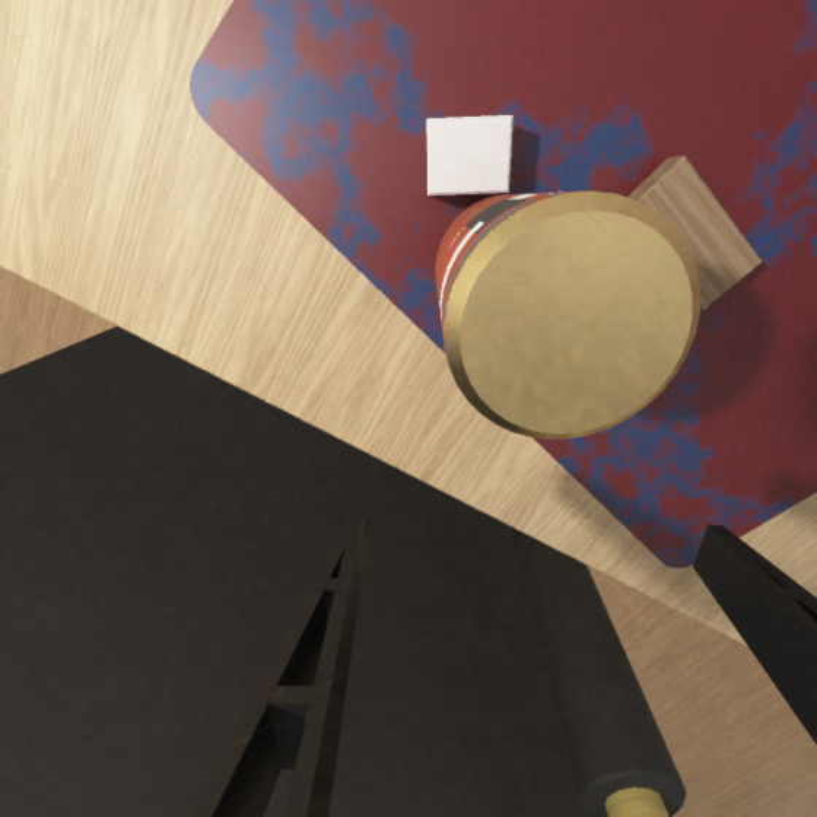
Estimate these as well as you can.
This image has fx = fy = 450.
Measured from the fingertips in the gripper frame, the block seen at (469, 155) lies 1 centimetre left, 11 centimetres up and 11 centimetres forward.
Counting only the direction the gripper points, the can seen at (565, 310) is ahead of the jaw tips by 1 centimetre.
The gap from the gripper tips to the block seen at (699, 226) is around 17 centimetres.
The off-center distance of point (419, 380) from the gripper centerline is 3 centimetres left.
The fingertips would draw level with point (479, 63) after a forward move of 13 centimetres.
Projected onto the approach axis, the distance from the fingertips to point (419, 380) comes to 13 centimetres.
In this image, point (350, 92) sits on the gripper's left.
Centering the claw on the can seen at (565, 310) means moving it 0 centimetres right and 7 centimetres up.
